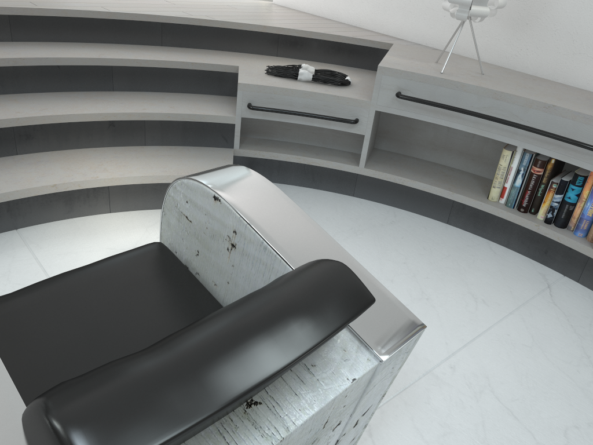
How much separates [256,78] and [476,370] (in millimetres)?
1710

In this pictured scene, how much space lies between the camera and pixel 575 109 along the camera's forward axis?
2091 mm

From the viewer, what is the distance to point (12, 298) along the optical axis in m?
1.09

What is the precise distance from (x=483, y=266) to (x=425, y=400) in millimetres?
898

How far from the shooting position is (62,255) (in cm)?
198

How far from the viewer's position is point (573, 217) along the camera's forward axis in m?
2.26

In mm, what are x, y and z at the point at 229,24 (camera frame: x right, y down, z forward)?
(-398, -1076, 3030)

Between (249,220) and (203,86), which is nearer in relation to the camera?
(249,220)

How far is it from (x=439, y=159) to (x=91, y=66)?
1.89m

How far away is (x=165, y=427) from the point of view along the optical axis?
22.6 inches

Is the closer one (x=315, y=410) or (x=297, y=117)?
(x=315, y=410)

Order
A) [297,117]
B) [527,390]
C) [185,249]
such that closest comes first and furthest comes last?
[185,249] < [527,390] < [297,117]

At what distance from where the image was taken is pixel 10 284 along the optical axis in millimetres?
1793

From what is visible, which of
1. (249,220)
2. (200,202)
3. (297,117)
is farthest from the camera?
(297,117)

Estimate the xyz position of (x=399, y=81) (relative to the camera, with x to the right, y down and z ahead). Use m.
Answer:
(0.48, -0.59, 2.41)

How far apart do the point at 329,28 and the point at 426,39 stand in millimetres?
602

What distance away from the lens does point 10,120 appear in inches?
87.6

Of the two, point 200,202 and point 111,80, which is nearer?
point 200,202

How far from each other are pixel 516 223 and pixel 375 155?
2.69 ft

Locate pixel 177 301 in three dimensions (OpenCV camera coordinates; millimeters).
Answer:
(-276, 218, 1192)

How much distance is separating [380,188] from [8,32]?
2.10 metres

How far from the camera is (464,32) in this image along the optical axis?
288 cm

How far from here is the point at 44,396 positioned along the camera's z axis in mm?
596
